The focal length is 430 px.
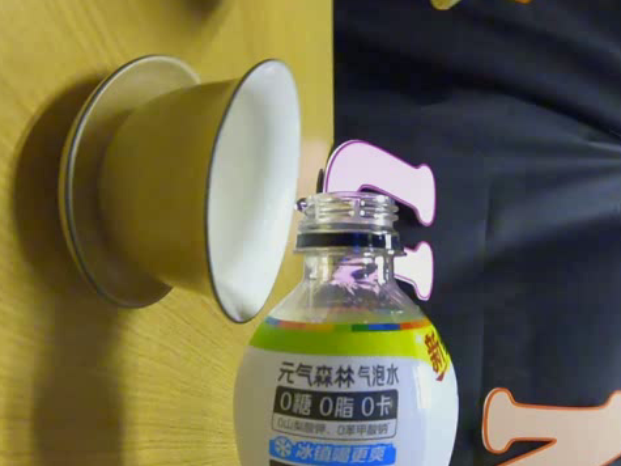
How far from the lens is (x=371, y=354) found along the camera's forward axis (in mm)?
88

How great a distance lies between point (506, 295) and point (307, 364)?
32.12 inches

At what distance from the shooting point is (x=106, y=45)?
0.14 metres

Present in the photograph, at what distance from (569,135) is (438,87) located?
13.88 inches

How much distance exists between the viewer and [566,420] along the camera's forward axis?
0.57m

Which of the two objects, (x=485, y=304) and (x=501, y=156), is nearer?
(x=485, y=304)

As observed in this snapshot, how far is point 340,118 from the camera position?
36.26 inches

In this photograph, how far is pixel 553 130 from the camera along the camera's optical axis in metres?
0.88

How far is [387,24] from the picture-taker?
0.75 metres

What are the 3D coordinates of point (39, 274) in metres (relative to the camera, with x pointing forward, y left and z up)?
(0.131, 0.099, -0.011)

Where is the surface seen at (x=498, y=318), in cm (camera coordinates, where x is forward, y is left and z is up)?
(76.0, -37.5, -18.1)

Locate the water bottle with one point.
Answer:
(345, 458)

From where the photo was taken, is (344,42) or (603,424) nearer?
(603,424)

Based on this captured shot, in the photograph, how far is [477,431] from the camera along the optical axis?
0.61 meters

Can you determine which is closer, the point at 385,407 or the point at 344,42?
the point at 385,407

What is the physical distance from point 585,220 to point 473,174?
1.015ft

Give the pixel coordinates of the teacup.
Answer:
(191, 190)

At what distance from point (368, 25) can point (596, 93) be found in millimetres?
536

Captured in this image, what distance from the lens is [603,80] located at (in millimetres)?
728
